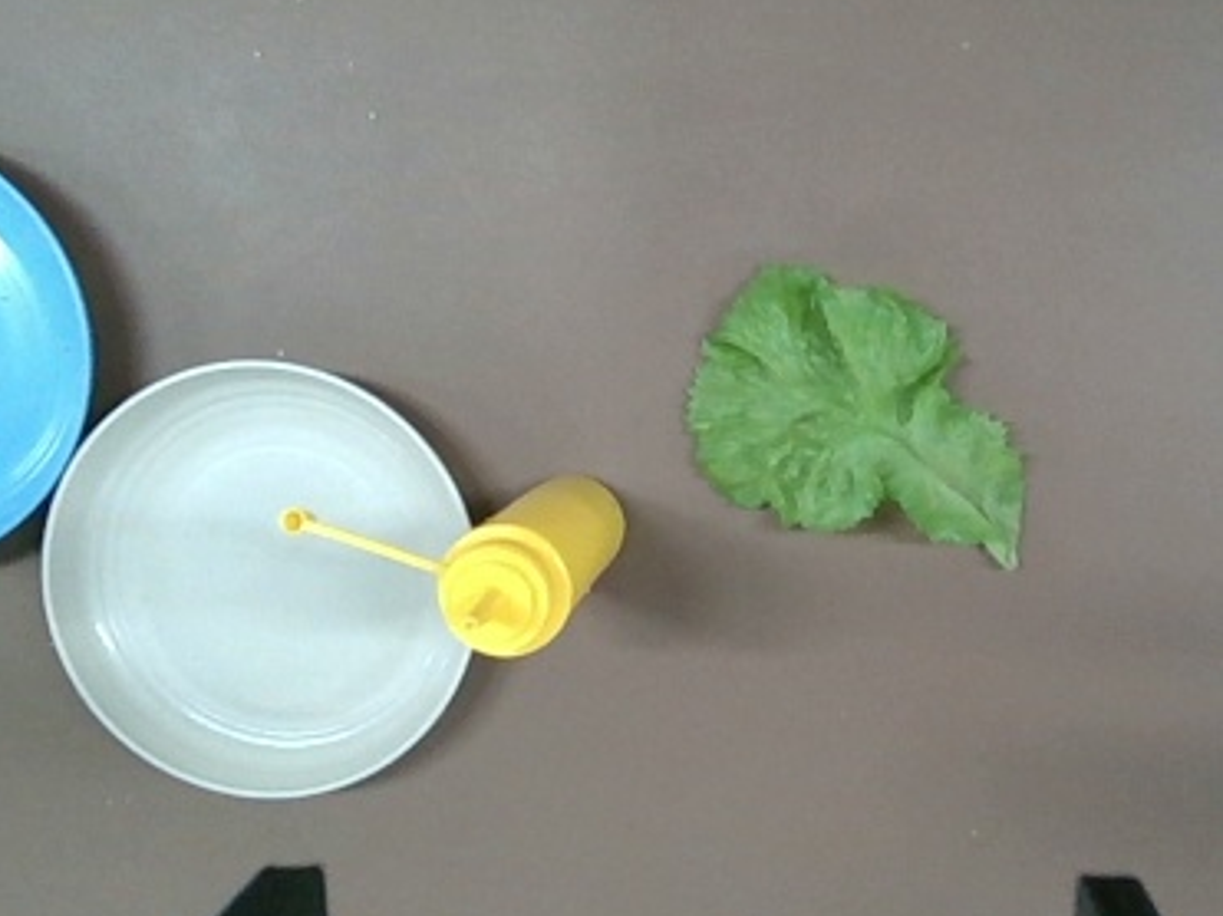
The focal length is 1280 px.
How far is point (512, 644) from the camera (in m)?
0.438
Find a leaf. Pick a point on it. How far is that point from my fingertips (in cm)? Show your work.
Where the fingertips would meet: pixel (712, 904), depth ≈ 16.4 cm
Leaf: pixel (829, 416), depth ≈ 56.4 cm
Forward = object depth − fingertip depth = 56.4 − 16.4 = 40.0 cm
Right of the fingertips ≈ 2.5 cm
Down from the fingertips ≈ -7.0 cm
Straight-line distance = √(forward² + right² + down²) = √(40.0² + 2.5² + (-7.0)²) = 40.7 cm
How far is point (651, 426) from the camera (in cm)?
58.1
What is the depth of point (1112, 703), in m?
0.589
